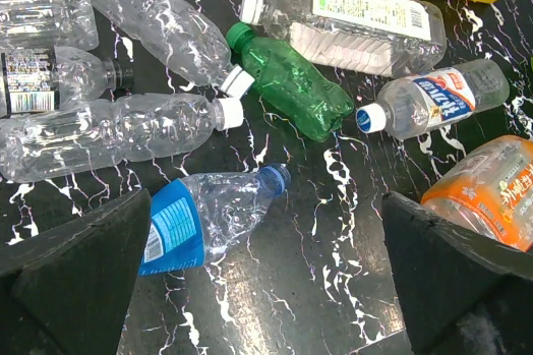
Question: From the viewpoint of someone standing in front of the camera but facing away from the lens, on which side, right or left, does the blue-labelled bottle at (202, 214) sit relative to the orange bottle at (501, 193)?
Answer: left

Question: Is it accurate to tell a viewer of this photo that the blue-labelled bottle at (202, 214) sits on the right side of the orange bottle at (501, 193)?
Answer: no

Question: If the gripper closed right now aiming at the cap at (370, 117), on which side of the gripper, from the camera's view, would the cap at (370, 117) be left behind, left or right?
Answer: right

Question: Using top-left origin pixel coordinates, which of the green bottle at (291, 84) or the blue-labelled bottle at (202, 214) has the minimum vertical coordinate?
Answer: the green bottle

